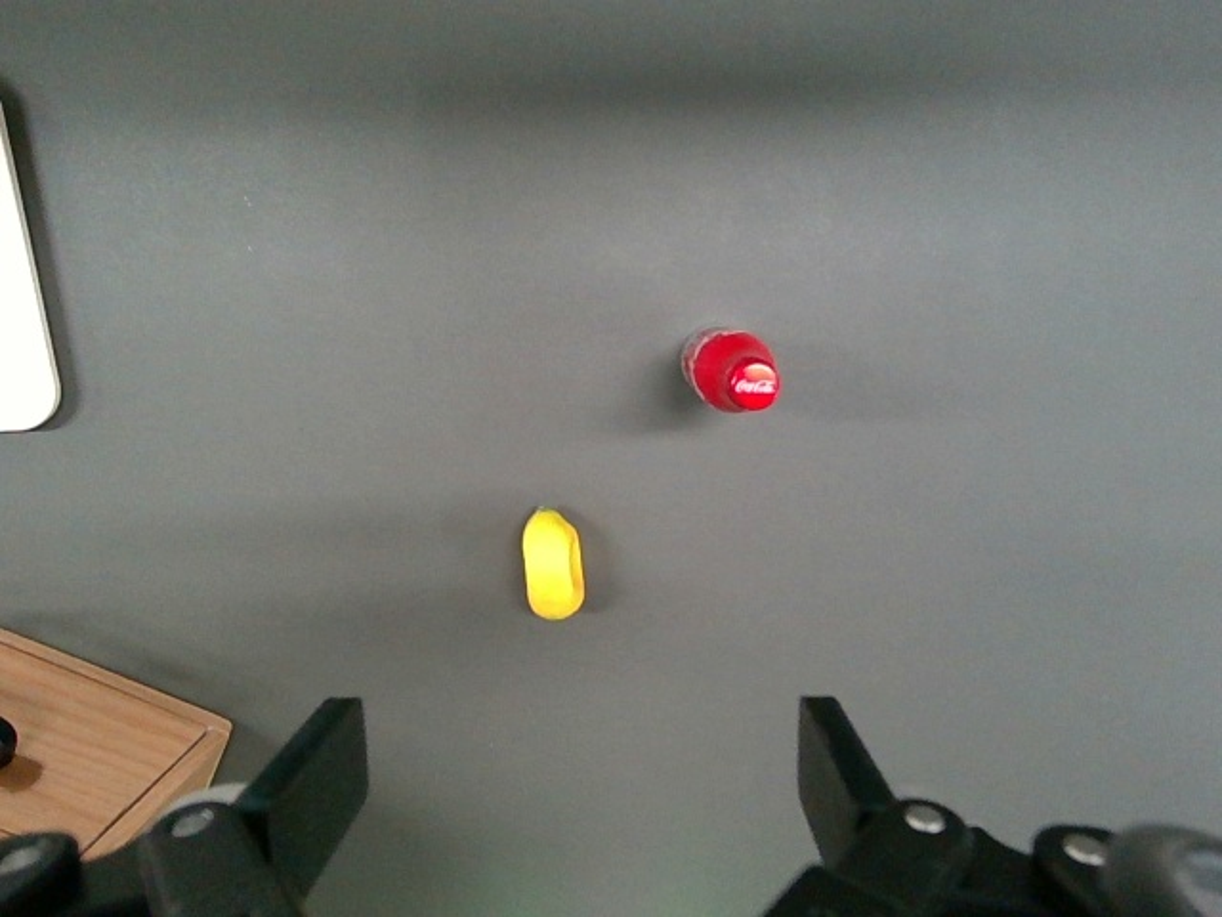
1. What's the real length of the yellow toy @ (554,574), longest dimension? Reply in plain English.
In real life, the yellow toy @ (554,574) is about 8.4 centimetres long.
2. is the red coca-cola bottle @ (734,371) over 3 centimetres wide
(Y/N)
Y
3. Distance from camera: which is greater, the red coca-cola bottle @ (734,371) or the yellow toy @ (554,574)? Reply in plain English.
Looking at the red coca-cola bottle @ (734,371) and the yellow toy @ (554,574), the one further back is the yellow toy.
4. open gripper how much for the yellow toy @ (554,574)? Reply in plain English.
The yellow toy @ (554,574) measures 3.9 centimetres across.
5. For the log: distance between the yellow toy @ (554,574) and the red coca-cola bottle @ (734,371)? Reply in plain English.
The 3D distance between the yellow toy @ (554,574) and the red coca-cola bottle @ (734,371) comes to 20.6 centimetres.
